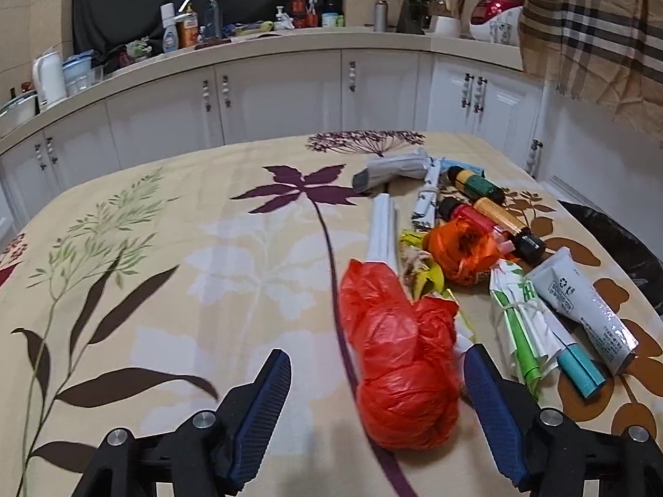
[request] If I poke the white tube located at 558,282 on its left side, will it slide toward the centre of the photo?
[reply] no
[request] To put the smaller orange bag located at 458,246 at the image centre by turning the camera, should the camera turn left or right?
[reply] right
